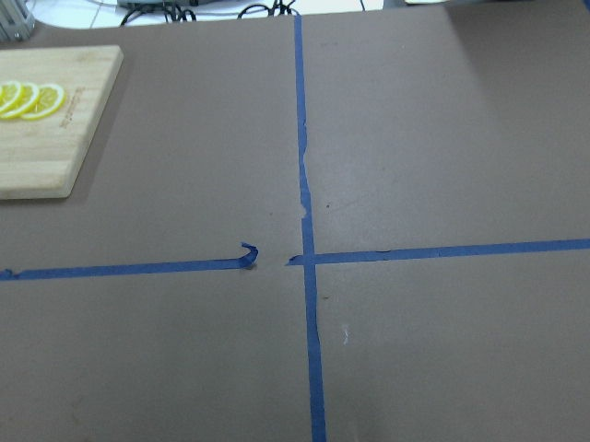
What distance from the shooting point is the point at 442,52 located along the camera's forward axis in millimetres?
545

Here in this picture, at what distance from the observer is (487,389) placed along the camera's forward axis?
0.307m

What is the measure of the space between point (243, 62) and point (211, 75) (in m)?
0.047

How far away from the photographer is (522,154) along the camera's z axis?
43.8 centimetres

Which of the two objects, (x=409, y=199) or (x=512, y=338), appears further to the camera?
(x=409, y=199)

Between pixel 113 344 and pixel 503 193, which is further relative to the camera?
pixel 503 193

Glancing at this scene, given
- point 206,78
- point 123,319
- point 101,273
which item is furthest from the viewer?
point 206,78

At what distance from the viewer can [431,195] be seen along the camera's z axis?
1.351 feet

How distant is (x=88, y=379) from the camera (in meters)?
0.323

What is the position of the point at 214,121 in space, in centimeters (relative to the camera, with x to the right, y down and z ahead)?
(-9.3, -11.3, 48.7)

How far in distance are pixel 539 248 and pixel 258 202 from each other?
25.7 centimetres

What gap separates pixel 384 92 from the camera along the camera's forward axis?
0.504 meters

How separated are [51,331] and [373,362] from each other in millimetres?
259

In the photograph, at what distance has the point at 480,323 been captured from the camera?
33.6cm

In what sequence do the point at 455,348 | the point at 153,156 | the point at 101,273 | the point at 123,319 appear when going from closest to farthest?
the point at 455,348, the point at 123,319, the point at 101,273, the point at 153,156

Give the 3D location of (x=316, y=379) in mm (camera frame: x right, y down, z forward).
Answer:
(15, 119, 316)

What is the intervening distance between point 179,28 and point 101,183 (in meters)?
0.287

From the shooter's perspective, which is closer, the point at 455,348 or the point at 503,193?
the point at 455,348

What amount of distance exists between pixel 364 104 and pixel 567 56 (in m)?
0.271

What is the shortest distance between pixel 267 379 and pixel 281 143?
9.80 inches

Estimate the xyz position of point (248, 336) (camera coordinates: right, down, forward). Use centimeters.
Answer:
(-3.8, 9.3, 33.7)

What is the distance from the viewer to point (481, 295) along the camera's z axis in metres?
0.350

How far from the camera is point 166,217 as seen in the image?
0.409m
